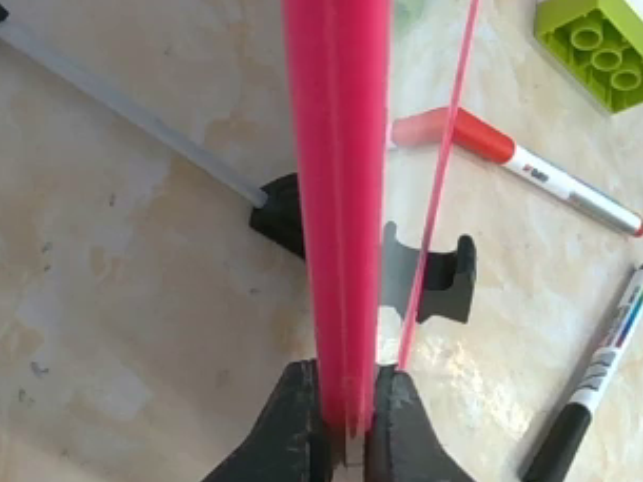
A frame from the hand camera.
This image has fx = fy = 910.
Prompt: What depth would a depth sensor at the camera report for the spot at (x=247, y=405)?
Response: The depth is 237 mm.

Prompt: I need the actual distance from the spot at (x=601, y=1) to the spot at (x=471, y=175), not the on-screen one.
Response: approx 107 mm

Prompt: The spot at (x=471, y=175) vs the spot at (x=241, y=295): how much deeper into the scene is the first?
Response: My estimate is 89 mm.

Prompt: Compute the norm of the vector from the spot at (x=247, y=405) to the spot at (x=513, y=280).
Response: About 137 mm.

